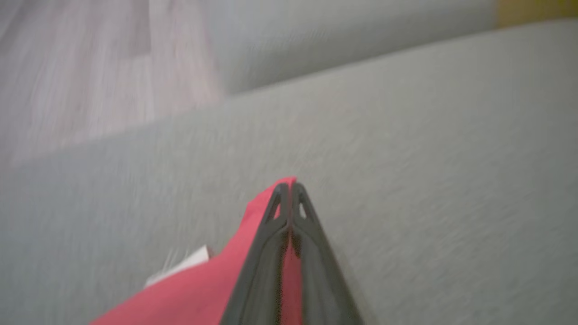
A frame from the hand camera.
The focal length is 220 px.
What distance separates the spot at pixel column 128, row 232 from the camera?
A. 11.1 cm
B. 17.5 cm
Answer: B
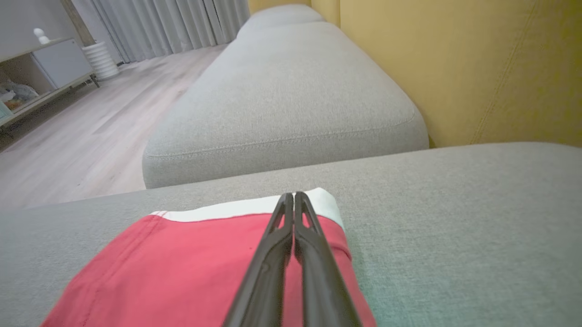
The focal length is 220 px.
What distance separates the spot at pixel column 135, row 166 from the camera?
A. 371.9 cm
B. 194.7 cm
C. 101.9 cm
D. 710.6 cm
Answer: C
